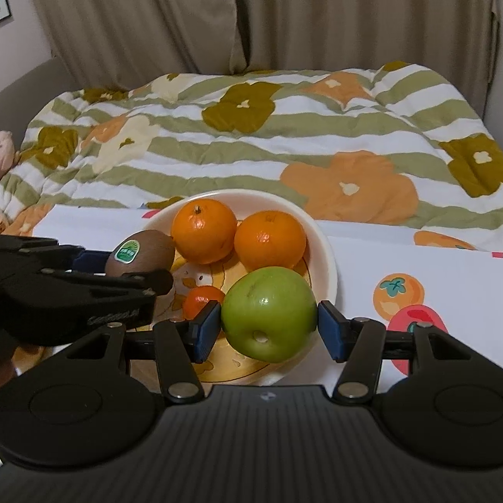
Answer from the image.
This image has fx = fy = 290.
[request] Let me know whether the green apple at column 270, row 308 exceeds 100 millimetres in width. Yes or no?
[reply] No
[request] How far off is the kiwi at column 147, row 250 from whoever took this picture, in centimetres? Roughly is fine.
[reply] Looks like 20 centimetres.
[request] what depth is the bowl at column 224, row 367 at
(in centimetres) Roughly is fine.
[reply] The depth is 20 centimetres.
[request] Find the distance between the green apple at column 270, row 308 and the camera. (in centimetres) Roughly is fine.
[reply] Approximately 12 centimetres.
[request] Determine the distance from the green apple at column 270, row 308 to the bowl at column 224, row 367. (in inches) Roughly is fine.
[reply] My estimate is 4 inches.
